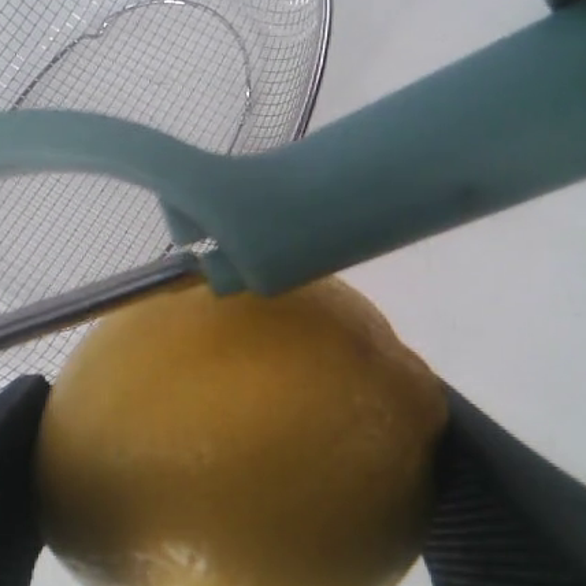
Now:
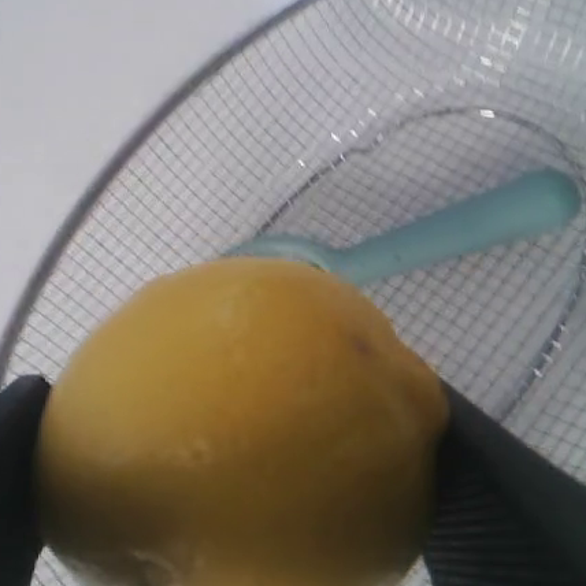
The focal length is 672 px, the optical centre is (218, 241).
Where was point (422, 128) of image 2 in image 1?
[135, 15]
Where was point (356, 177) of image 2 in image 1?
[88, 56]
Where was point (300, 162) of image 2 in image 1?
[41, 46]
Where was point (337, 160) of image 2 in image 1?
[72, 44]
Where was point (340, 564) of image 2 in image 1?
on the gripper
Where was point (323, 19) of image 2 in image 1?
out of view
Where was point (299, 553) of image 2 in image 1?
on the gripper
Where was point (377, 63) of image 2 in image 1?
out of view
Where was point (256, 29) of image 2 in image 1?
out of view
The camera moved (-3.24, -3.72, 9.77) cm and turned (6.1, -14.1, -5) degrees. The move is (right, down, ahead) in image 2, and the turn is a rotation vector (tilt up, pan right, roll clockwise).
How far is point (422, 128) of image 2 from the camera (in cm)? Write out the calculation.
Match in image 1: (135, 15)
Lens distortion: small
Without the rotation = (135, 15) rotated by (-6.1, 14.1, 5) degrees = (318, 93)
Shift in x = 318 − 422 = -104 px
Pixels from centre = 318 − 218 = 100 px
Depth = (focal length × move right − pixels from centre × move ahead) ÷ shift = (672 × (-3.24) − 100 × 9.77) ÷ (-104) = (-2177.28 − 977) ÷ (-104) = -3154.28 ÷ (-104) = 30.3 cm
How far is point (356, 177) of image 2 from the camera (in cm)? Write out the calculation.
Match in image 1: (88, 56)
Lens distortion: small
Without the rotation = (88, 56) rotated by (-6.1, 14.1, 5) degrees = (269, 130)
Shift in x = 269 − 356 = -87 px
Pixels from centre = 269 − 218 = 51 px
Depth = (focal length × move right − pixels from centre × move ahead) ÷ shift = (672 × (-3.24) − 51 × 9.77) ÷ (-87) = (-2177.28 − 498.27) ÷ (-87) = -2675.55 ÷ (-87) = 30.8 cm
